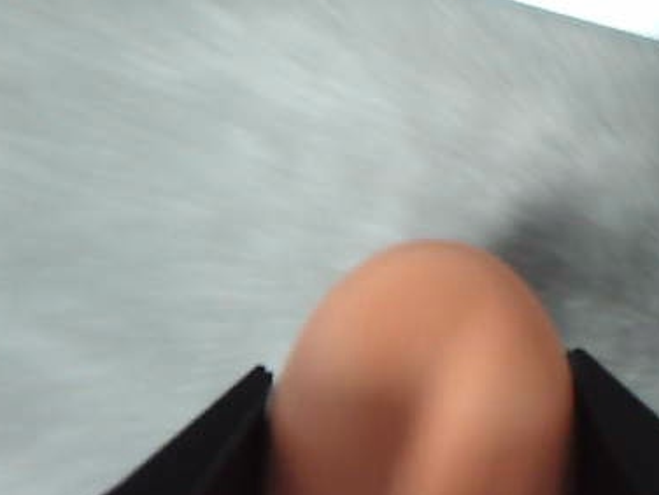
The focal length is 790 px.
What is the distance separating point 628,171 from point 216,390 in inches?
3.89

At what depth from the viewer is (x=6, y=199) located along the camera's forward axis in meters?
0.196

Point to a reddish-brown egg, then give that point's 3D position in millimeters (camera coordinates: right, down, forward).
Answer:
(423, 430), at (11, 22, 97)

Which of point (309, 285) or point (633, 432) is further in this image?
point (309, 285)

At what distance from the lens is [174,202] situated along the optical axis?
18.4 cm

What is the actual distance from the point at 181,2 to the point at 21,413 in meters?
0.100

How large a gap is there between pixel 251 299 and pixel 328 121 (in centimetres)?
4.2

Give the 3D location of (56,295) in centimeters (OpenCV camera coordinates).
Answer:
(-6.1, 1.1, 19.0)

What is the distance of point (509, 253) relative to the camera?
0.161 meters

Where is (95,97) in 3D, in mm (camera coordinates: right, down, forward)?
(-55, -36, 192)

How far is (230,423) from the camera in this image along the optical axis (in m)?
0.102

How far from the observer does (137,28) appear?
191 mm

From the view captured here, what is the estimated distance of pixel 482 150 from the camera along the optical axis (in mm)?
164

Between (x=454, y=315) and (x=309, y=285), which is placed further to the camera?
(x=309, y=285)

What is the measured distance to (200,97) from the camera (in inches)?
7.26

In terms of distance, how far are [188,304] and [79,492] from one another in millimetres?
46

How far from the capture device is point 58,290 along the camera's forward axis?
0.190 metres

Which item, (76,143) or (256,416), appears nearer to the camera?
(256,416)
